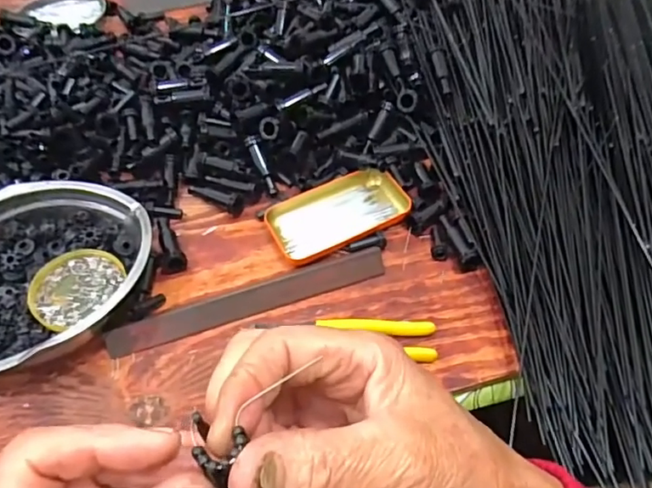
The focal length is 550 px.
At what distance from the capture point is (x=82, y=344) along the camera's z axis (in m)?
0.49

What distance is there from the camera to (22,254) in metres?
0.54

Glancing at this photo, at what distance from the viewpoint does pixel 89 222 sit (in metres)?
0.56

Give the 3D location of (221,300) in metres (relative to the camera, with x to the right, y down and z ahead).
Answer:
(-0.099, 0.054, 0.517)

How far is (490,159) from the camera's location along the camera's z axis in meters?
0.57

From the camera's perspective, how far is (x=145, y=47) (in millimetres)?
770

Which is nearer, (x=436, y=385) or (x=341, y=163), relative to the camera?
(x=436, y=385)

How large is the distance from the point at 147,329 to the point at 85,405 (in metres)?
0.08

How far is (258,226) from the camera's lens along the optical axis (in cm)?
58.8

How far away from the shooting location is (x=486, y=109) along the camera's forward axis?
60.8cm

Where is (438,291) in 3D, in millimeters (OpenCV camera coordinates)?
(109, 46, 525)

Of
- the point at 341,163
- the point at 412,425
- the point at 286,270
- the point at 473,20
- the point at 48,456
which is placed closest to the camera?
the point at 48,456

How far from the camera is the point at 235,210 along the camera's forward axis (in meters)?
0.59

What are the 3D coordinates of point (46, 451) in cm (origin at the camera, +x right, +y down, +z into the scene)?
(-8.6, 6.4, 16.8)

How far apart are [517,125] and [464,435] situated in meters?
0.46

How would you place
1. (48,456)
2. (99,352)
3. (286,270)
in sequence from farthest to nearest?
1. (286,270)
2. (99,352)
3. (48,456)

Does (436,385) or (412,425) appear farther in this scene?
(436,385)

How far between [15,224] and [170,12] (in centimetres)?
46.8

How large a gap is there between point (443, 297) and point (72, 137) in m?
0.44

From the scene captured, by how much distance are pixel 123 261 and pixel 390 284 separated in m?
0.26

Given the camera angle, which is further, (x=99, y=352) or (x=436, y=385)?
(x=99, y=352)

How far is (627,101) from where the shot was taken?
0.58 metres

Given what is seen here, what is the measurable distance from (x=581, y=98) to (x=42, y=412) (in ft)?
2.02
